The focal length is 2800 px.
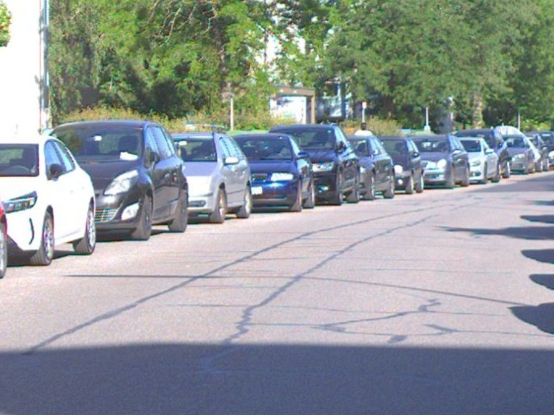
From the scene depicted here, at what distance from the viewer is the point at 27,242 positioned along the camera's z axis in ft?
92.6

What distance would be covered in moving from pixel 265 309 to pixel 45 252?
7378 millimetres

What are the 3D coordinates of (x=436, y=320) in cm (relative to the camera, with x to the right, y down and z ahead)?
(125, 89, 2203)

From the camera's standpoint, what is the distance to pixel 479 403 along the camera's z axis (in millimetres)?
15889

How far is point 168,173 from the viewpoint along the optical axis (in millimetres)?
37370

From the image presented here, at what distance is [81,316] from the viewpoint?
74.9 ft

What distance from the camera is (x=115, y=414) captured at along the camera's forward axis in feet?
49.0

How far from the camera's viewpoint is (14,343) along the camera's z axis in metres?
20.1

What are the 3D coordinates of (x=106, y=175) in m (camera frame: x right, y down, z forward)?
(-2.04, -0.38, 33.38)

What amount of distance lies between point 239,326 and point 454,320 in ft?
5.94

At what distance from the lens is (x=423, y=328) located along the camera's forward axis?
842 inches

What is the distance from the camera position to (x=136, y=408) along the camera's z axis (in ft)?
50.2

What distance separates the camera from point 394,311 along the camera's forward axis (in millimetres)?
23342

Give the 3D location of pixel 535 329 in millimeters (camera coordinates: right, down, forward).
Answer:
(1977, 932, 21438)
